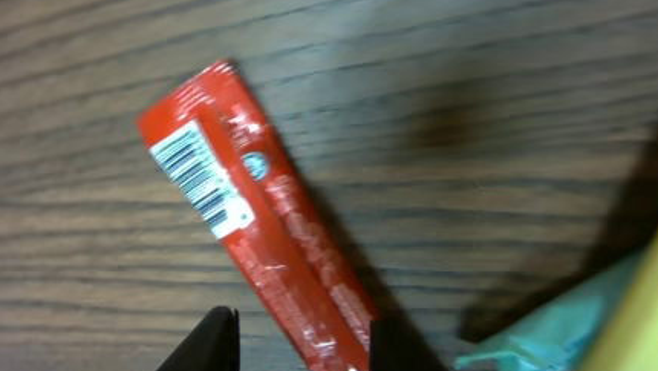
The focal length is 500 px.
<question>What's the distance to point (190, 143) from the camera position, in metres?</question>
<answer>0.137</answer>
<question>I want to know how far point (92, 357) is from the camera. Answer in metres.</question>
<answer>0.167</answer>
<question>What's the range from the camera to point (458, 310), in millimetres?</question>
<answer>146</answer>
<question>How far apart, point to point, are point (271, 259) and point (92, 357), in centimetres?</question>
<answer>7.9</answer>
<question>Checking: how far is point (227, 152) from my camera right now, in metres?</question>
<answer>0.136</answer>
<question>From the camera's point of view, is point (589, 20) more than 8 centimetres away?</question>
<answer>yep</answer>
